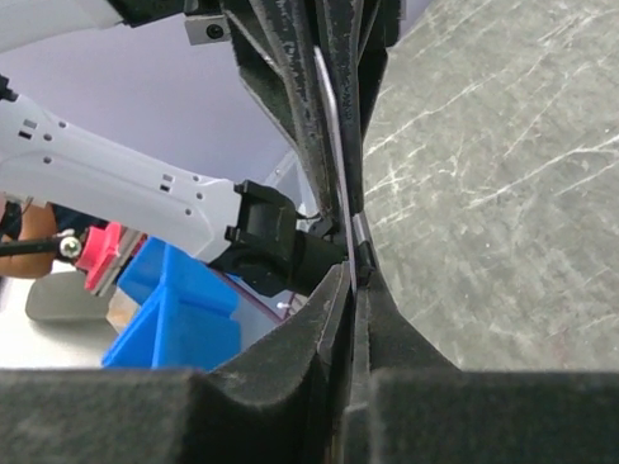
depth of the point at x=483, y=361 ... 400 millimetres.
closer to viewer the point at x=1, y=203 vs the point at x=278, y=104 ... The point at x=278, y=104.
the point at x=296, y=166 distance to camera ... 798 millimetres.
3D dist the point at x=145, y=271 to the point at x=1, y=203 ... 365 millimetres.
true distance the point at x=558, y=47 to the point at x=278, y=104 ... 363 millimetres.
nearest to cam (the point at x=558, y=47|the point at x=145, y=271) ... The point at x=558, y=47.
